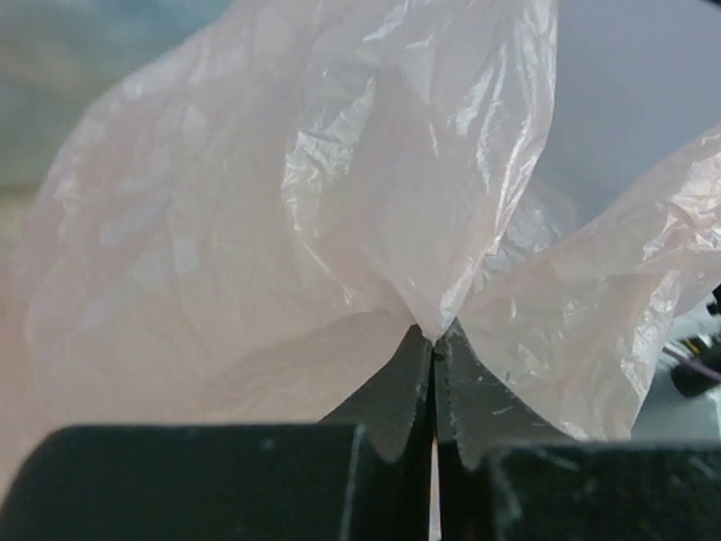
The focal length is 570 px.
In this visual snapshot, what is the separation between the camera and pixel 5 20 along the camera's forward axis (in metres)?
0.39

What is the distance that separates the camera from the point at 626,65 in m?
0.65

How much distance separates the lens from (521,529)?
1.18 inches

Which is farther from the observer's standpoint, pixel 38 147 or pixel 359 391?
pixel 38 147

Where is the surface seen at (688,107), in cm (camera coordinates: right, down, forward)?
(41.0, -20.4, 65.7)

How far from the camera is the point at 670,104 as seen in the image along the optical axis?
66.3cm

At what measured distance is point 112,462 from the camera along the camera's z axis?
3.5cm

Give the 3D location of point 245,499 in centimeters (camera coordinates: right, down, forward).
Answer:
(-0.6, 1.3, 3.3)

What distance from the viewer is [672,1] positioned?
0.58 m

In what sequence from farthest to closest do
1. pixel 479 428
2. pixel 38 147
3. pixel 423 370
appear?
pixel 38 147
pixel 423 370
pixel 479 428

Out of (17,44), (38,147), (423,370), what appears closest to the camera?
(423,370)

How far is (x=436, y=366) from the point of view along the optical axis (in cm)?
10.8

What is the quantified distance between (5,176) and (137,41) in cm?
24.1

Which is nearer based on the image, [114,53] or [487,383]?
[487,383]

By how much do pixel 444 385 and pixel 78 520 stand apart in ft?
0.23

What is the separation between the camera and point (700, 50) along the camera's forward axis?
606 millimetres

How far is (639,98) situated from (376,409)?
72.2cm

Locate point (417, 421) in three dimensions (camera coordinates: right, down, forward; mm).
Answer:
(8, 22, 83)

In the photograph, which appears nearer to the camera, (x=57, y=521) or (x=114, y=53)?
(x=57, y=521)

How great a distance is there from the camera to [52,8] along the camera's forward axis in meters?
0.38

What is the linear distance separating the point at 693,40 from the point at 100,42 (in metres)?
0.60

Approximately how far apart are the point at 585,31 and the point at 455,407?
67.7 centimetres
